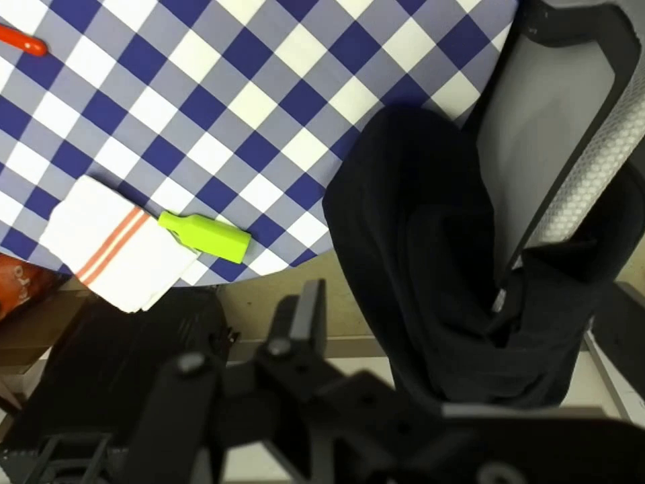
The cloth near (121, 254) width?
a: 0.094 metres
b: 0.177 metres

b

How far from the camera would you say the cloth near (121, 254) is?
a: 0.320 metres
b: 0.663 metres
c: 1.372 metres

b

